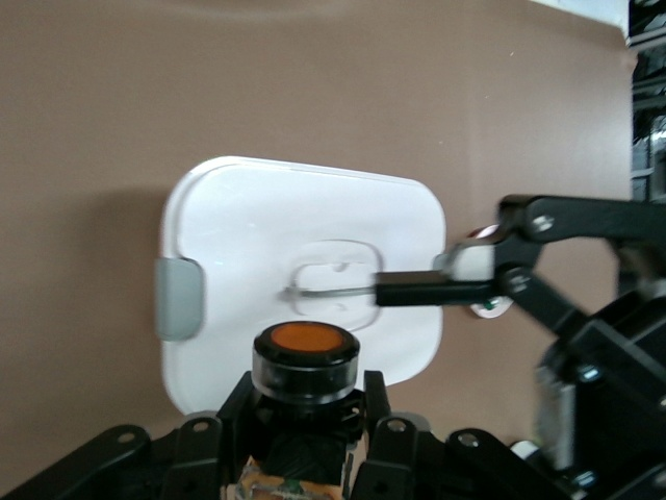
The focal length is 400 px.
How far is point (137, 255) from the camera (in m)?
0.440
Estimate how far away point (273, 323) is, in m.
0.378
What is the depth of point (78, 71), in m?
0.399
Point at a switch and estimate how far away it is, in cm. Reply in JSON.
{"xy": [307, 354], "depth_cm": 12.6}
